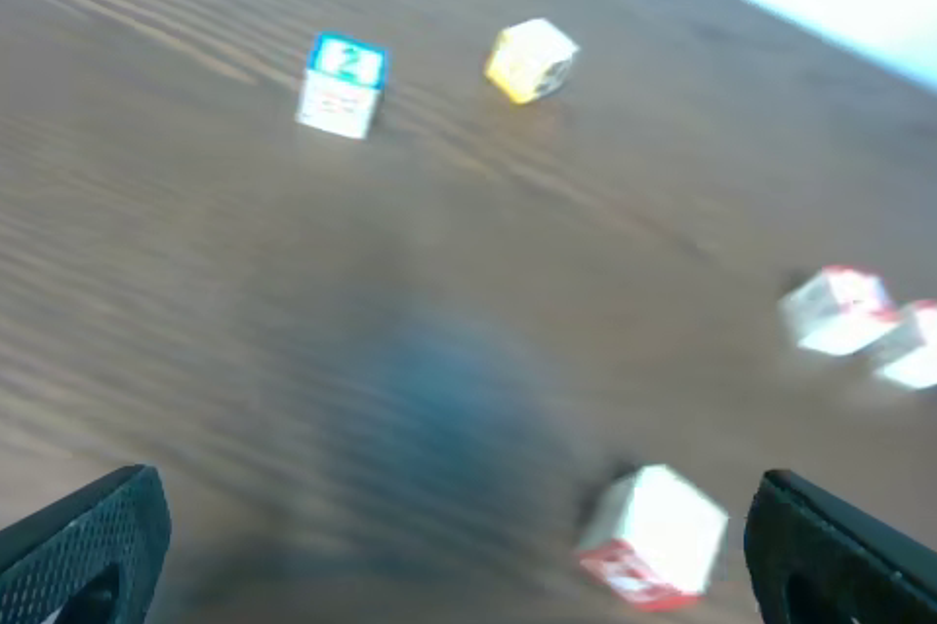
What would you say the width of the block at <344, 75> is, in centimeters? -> Best guess: 3.2 centimeters.
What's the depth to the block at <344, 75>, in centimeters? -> Depth: 26.9 centimeters.
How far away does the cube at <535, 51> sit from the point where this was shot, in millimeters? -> Roughly 334 millimeters from the viewpoint.
